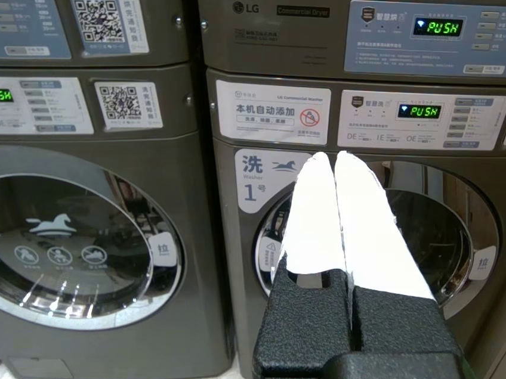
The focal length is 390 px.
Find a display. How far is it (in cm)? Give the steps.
Pixel: (431, 27)
Endpoints: (415, 26), (461, 28)
Size in the image = sqrt((461 - 415)^2 + (28 - 26)^2) = 46 px
True size: about 6.6 cm
Distance = focal length * true size / size in the image = 390 * 6.6 / 46 = 56.0 cm
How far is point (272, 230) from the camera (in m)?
0.784
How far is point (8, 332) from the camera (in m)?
0.983
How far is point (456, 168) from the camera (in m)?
0.690
